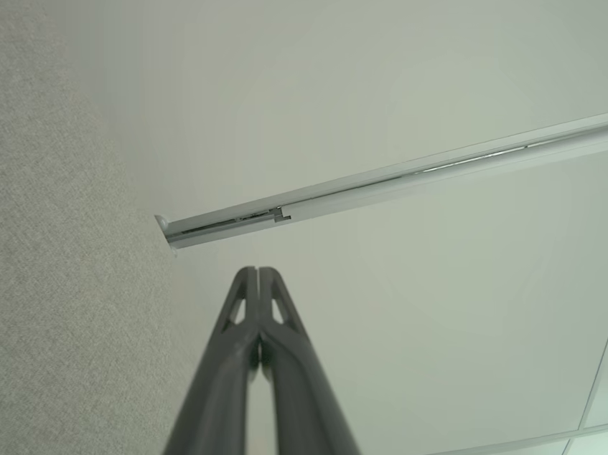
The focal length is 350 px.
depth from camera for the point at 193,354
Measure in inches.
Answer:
15.0
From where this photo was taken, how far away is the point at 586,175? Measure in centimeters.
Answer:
77.2
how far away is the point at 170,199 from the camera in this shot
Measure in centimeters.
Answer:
71.7
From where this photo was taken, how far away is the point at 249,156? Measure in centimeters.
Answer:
69.8
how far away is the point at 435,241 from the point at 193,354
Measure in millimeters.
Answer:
613
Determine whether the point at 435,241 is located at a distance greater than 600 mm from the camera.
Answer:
Yes.
